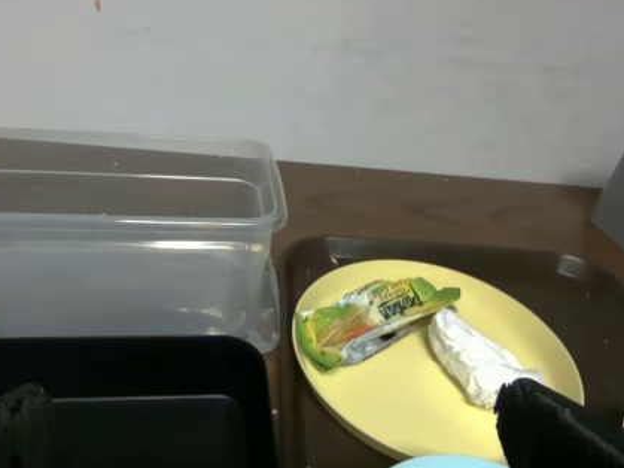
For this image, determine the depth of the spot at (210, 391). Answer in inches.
11.4in
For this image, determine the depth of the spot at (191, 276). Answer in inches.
12.4in
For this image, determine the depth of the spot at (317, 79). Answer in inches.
22.0in
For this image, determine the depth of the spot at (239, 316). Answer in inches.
13.6in
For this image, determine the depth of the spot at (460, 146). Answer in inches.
24.2in
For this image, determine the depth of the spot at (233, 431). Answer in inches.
10.7in
